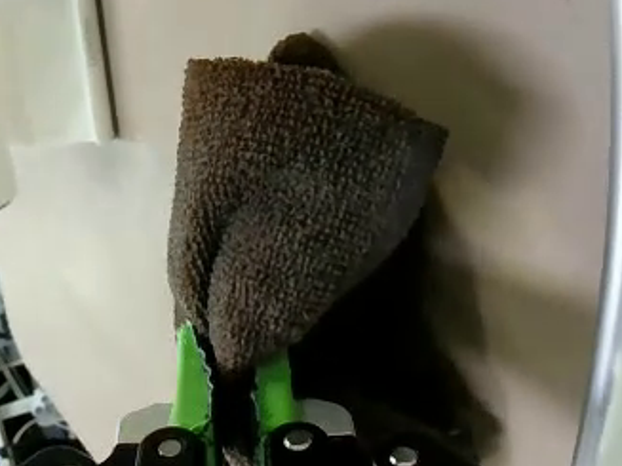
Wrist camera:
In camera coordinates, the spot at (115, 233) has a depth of 38.9cm.
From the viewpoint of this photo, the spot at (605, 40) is 13.1cm away.
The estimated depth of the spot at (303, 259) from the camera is 12.5cm.
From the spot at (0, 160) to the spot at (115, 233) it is 9.1cm.
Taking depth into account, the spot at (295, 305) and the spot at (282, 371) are 1.2cm apart.
